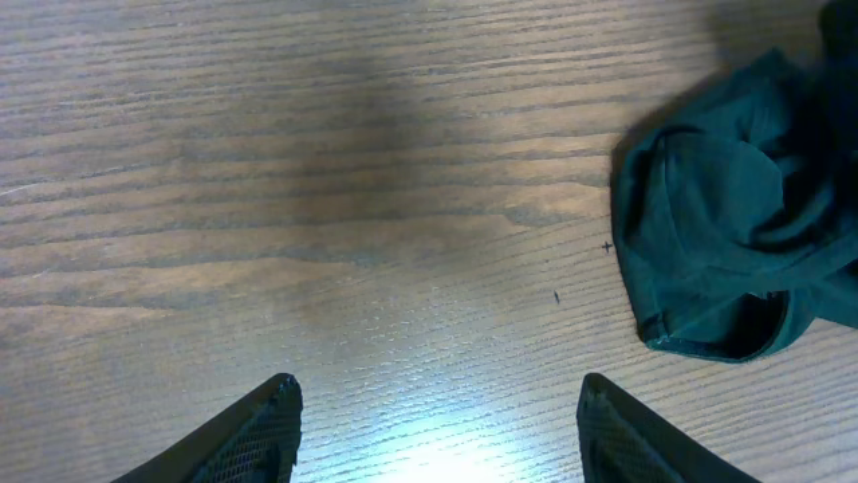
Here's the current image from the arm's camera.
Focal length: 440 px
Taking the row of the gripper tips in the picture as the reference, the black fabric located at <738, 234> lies above it.
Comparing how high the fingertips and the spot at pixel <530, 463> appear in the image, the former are higher.
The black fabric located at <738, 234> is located 0.181 m from the end effector's fingertips.
